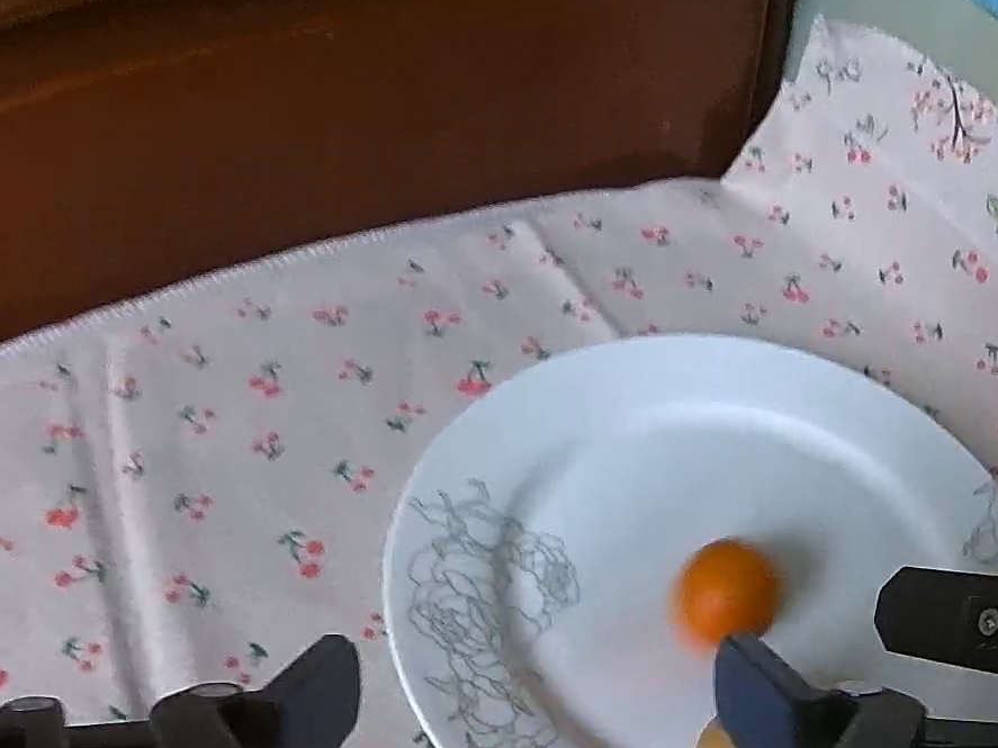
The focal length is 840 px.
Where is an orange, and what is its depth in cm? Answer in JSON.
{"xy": [724, 592], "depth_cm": 22.1}
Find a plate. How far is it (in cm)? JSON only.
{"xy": [549, 521], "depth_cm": 25.5}
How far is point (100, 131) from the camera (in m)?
0.27
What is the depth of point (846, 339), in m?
0.33
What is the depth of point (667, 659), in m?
0.22
